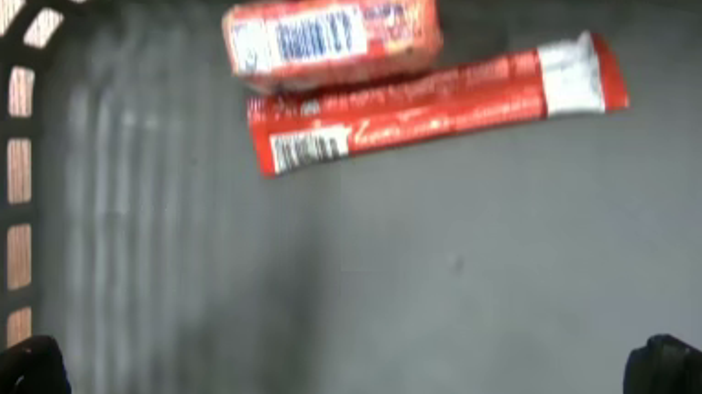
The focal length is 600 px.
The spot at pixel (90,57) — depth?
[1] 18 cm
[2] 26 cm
2

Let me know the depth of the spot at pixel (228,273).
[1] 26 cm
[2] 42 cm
1

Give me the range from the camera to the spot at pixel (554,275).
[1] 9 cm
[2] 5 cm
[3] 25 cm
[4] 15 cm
3

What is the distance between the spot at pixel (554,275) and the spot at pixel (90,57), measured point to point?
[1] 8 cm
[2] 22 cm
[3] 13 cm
2

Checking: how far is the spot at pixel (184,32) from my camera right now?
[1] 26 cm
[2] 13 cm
1

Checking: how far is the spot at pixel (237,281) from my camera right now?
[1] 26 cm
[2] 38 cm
1

